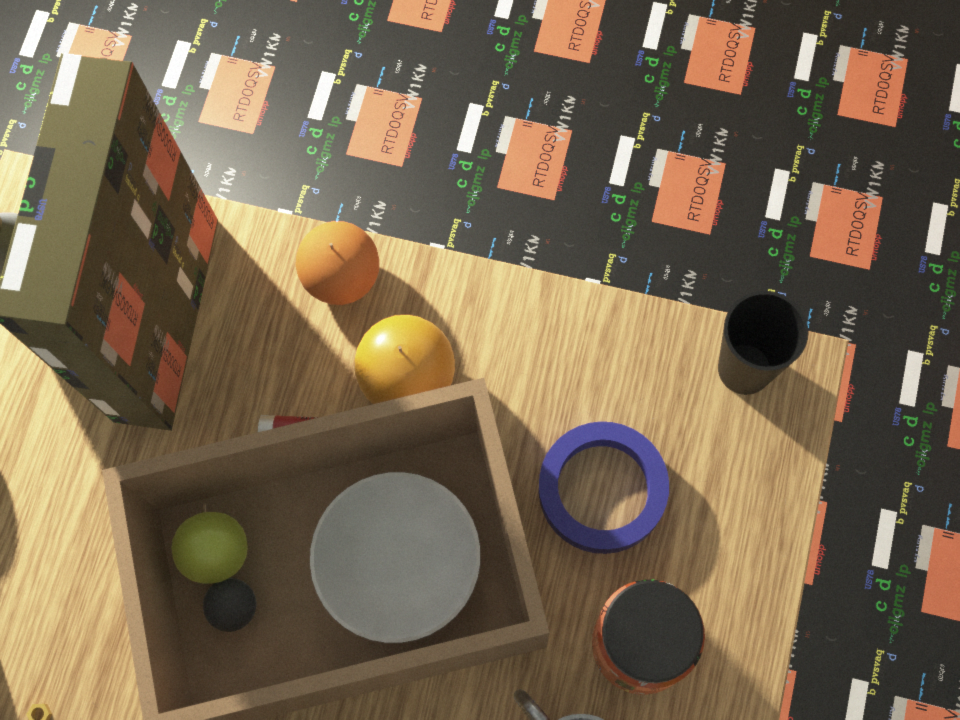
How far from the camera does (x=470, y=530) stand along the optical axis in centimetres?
109.2

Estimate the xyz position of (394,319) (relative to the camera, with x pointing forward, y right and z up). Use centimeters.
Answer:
(112.2, -7.1, 3.3)

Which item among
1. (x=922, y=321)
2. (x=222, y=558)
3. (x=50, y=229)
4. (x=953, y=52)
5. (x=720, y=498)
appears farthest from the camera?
(x=953, y=52)

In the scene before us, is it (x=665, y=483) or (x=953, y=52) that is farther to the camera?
(x=953, y=52)

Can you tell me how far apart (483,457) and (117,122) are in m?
0.412

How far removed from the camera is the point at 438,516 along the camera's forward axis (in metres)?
1.120

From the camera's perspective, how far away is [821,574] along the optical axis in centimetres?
178.3

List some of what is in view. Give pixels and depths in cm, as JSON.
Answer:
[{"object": "jar", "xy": [648, 637], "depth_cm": 99.9}, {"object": "bowl", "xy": [395, 557], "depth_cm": 112.2}]

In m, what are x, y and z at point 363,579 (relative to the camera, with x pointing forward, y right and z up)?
(1.117, -0.096, -0.181)

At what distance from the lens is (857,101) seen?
6.503ft

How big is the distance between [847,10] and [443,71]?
0.610 metres

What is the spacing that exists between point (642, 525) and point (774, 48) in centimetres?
112.5

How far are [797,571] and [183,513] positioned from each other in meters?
0.513

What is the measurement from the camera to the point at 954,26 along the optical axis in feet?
6.606

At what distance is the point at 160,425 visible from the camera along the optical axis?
1.153m

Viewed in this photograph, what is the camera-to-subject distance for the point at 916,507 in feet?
5.923

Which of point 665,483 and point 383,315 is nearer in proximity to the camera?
point 665,483

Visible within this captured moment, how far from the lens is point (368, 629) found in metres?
1.080
